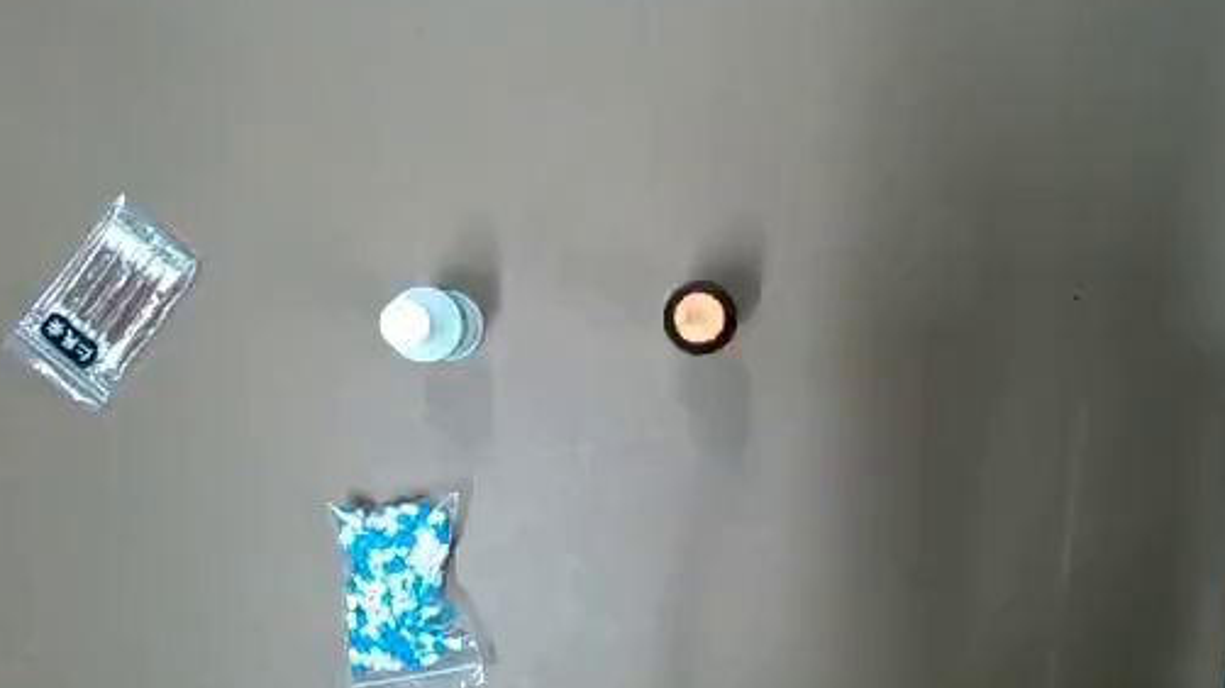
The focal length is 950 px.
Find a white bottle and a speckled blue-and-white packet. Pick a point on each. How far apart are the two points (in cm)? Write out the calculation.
White bottle: pixel (428, 325), depth ≈ 55.0 cm
Speckled blue-and-white packet: pixel (406, 630), depth ≈ 65.0 cm
Gap in the image plane ≈ 20.6 cm
Depth gap = 65.0 - 55.0 = 10.0 cm
Distance = √(gap in the image plane² + depth gap²) = √(20.6² + 10.0²) = 22.9 cm
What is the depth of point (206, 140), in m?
0.633
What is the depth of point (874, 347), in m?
0.641
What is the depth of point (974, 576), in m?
0.653
